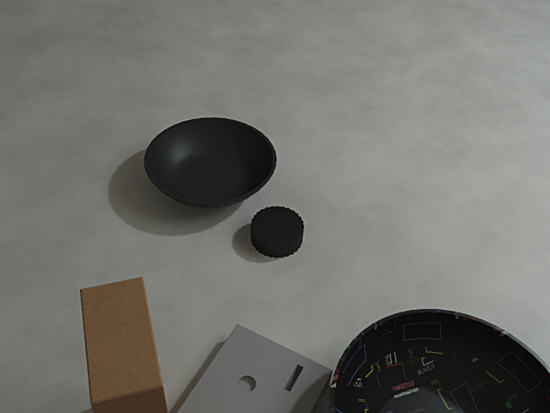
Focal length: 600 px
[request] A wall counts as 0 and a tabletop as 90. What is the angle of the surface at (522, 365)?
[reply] 20 degrees
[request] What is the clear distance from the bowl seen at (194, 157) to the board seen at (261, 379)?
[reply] 101 mm
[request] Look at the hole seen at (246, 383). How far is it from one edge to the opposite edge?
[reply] 11 mm
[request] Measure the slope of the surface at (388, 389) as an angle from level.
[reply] 38 degrees
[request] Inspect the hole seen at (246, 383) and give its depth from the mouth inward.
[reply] 3 mm
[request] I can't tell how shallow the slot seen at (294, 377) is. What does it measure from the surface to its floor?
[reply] 8 mm
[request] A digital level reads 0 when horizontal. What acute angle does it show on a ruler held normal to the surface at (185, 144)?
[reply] 43 degrees
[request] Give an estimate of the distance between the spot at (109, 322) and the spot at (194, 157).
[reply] 267 mm
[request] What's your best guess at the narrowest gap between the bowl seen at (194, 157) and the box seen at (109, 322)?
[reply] 137 mm
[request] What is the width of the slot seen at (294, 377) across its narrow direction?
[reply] 4 mm
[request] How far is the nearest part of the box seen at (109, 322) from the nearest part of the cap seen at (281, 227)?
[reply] 127 mm
